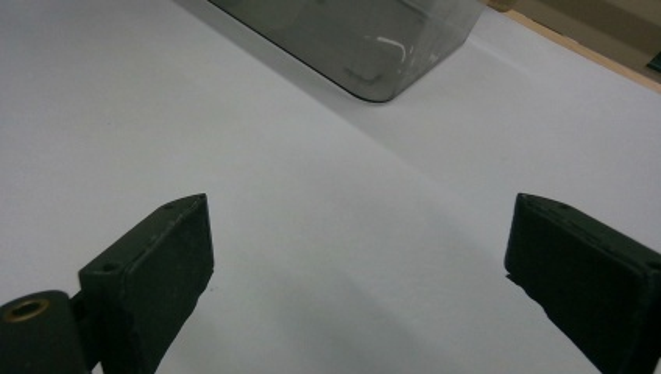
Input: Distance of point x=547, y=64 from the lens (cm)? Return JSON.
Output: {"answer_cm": 31.1}
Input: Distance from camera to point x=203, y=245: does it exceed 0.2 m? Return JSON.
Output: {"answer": false}
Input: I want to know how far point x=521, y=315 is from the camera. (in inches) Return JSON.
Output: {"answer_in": 5.9}
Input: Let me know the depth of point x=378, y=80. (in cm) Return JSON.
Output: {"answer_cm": 20.6}
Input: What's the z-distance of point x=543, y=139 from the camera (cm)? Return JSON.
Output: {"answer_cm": 23.7}
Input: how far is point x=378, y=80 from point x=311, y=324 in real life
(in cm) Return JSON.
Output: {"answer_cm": 14.6}
